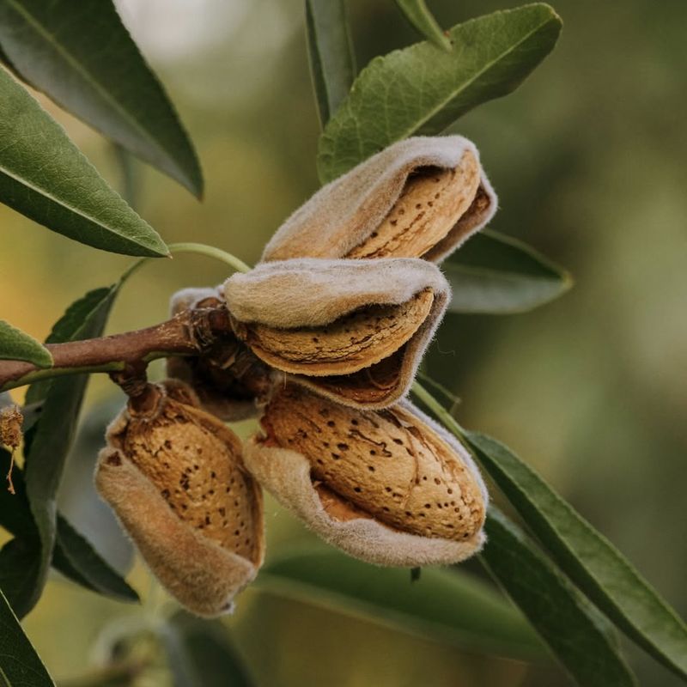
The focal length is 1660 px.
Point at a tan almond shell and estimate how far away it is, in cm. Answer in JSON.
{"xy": [371, 480], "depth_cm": 24.2}
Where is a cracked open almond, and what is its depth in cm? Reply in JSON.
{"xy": [185, 497], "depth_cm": 24.9}
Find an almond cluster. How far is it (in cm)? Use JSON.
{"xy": [313, 390], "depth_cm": 24.7}
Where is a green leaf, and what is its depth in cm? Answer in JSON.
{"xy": [58, 423], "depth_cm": 26.2}
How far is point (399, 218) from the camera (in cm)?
25.2
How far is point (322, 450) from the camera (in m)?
0.245
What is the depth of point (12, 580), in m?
0.265
